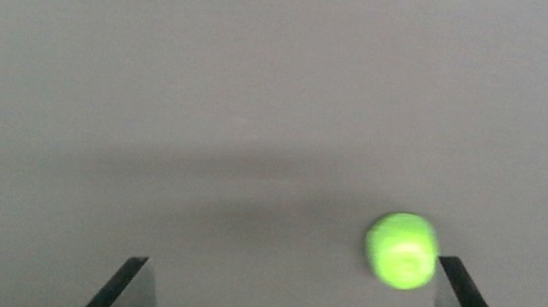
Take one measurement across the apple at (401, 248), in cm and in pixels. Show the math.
Actual size ≈ 8.2 cm
Opposite edges: (401, 212), (401, 290)
Size in the image = 290 - 212 = 78 px
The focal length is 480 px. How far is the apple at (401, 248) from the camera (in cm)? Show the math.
Distance from the camera = focal length · actual size / size in the image = 480 · 8.2 / 78 = 50.5 cm
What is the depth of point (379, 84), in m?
0.527
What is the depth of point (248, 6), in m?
0.513
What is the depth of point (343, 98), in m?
0.530
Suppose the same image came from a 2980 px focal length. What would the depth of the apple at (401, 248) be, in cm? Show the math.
Distance from the camera = focal length · actual size / size in the image = 2980 · 8.2 / 78 = 313.3 cm
